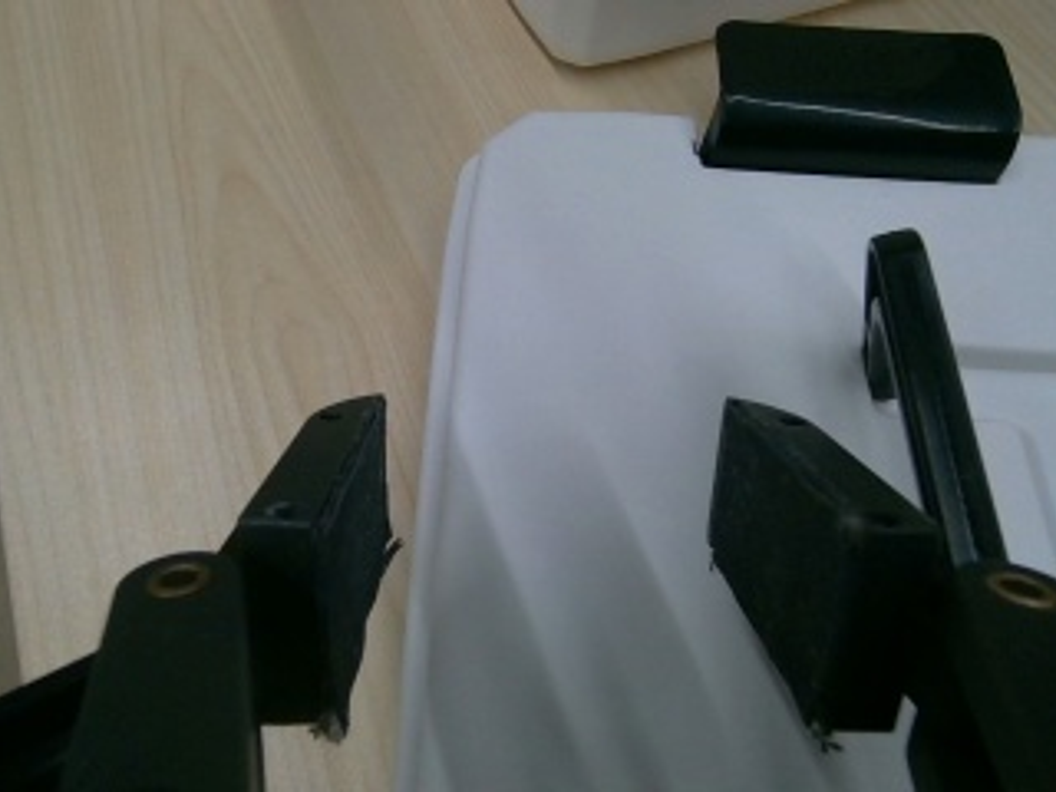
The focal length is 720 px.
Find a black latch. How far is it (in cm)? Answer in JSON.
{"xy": [859, 100], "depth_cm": 15.7}
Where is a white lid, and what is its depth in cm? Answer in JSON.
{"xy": [707, 331], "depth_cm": 14.5}
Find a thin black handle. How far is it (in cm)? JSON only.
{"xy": [919, 377], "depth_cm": 10.0}
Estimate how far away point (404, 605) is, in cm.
14.8
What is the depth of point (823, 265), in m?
0.15
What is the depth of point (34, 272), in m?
0.18
